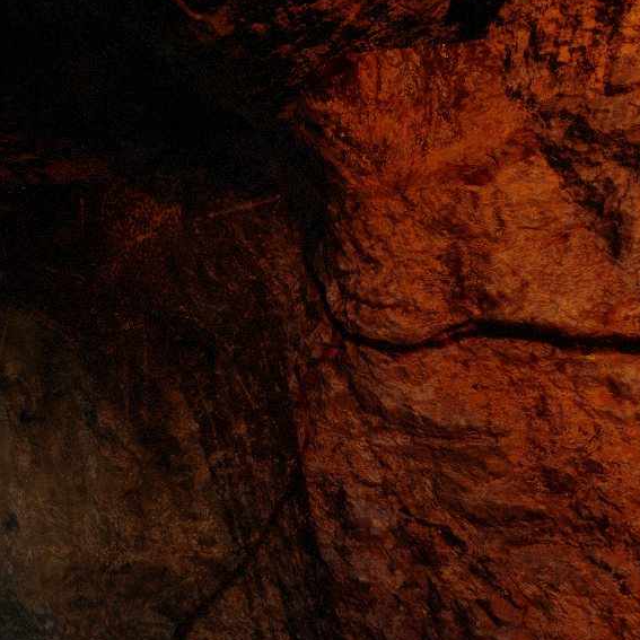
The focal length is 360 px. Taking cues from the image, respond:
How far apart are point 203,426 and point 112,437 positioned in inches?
24.3

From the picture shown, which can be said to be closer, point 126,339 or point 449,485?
point 449,485

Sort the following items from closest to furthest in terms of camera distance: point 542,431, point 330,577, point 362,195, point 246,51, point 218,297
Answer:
point 246,51 → point 542,431 → point 362,195 → point 330,577 → point 218,297

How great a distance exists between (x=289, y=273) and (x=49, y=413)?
225 cm

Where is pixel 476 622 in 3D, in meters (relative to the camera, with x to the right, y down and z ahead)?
(0.56, 1.09, 1.36)

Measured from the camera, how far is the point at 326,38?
1.22 metres

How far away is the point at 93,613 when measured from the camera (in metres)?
2.56

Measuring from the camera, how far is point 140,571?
7.39 ft

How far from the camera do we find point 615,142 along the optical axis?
1225 millimetres

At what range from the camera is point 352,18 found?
3.89ft

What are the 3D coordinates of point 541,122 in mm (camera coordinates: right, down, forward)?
(812, -730, 1344)

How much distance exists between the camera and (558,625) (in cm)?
123

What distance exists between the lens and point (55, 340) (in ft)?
7.24

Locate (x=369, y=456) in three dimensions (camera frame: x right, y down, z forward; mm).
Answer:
(214, 595, 1609)

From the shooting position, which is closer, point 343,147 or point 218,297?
point 343,147

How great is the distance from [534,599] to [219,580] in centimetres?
169

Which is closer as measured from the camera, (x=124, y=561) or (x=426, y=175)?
(x=426, y=175)

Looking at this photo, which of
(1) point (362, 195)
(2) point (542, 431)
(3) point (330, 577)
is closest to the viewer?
(2) point (542, 431)

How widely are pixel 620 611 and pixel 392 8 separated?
2.02 metres

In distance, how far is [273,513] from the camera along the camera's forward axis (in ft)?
6.49

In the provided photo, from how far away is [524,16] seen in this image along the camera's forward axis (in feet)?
4.21

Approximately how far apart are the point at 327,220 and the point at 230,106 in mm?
650

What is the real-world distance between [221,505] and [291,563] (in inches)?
21.0
